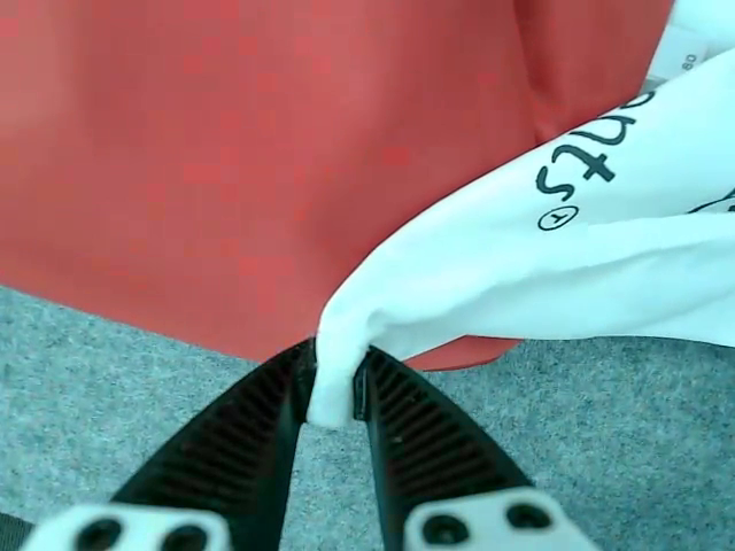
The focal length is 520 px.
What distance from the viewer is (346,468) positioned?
0.824 feet

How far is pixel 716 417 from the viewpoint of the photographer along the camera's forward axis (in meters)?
0.221

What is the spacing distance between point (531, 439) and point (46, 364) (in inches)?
8.72

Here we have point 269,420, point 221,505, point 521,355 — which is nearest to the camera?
point 221,505

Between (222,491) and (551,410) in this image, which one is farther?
(551,410)

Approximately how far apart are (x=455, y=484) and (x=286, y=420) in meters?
0.038

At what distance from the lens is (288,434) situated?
4.23 inches

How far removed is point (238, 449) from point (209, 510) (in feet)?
0.045

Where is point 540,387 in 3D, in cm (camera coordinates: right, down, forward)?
(8.0, 5.0, 22.3)

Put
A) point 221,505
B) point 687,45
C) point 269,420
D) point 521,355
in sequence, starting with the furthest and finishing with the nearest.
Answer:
point 521,355
point 687,45
point 269,420
point 221,505

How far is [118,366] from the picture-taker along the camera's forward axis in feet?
0.785

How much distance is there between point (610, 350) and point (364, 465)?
0.400ft

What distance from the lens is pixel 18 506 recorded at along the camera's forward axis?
0.876 ft

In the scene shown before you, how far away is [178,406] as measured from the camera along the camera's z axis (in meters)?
0.243

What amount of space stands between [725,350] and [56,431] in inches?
11.78

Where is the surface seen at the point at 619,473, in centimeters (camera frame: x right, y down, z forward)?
(11.8, 9.0, 23.2)

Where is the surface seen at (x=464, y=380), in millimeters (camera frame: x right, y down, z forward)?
(48, 47, 224)

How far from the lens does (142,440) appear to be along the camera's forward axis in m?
0.250

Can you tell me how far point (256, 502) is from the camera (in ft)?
0.271

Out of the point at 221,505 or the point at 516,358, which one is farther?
the point at 516,358

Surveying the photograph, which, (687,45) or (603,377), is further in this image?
(603,377)

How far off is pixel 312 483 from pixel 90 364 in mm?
119

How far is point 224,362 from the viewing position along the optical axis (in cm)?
23.4
